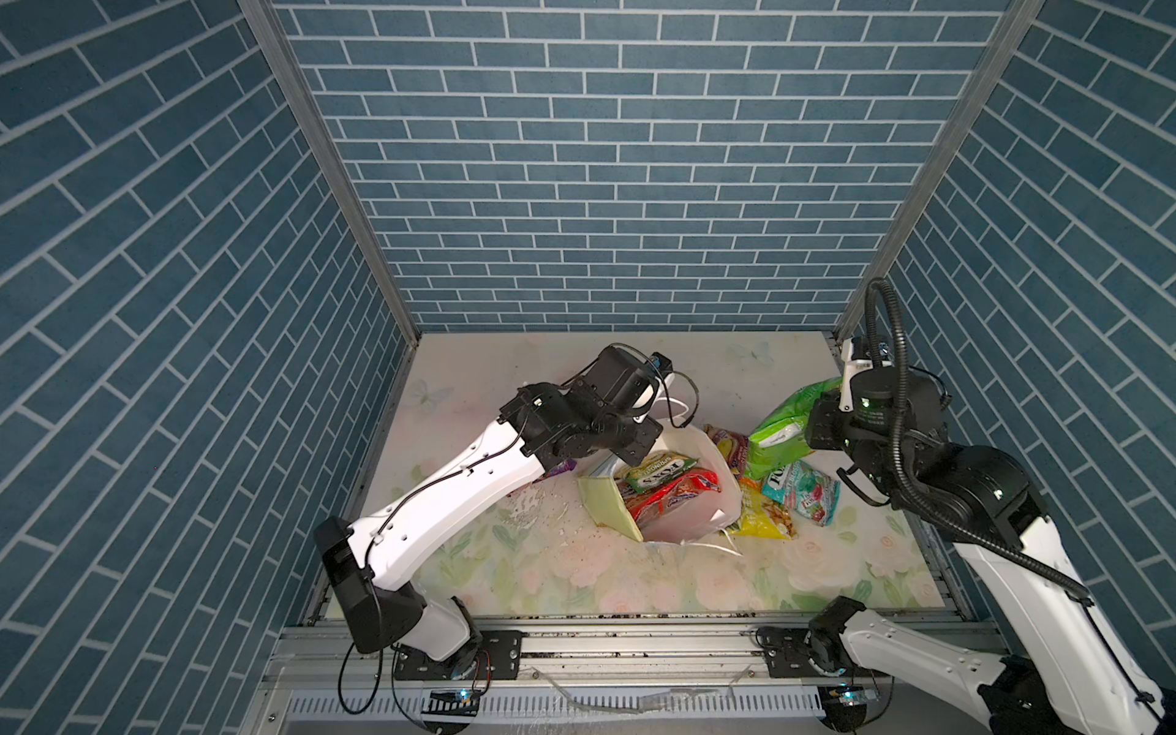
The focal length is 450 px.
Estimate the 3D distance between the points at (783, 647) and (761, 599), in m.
0.081
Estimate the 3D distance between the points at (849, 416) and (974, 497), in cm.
16.3
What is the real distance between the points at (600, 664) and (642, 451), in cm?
41.1
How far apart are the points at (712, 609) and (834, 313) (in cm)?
84.3
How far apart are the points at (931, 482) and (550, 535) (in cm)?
66.9
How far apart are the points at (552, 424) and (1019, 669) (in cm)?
55.2
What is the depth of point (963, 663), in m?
0.506
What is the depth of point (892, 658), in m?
0.573
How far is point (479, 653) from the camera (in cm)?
74.7
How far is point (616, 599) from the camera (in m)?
0.816
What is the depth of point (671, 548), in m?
0.872
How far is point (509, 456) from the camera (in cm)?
43.8
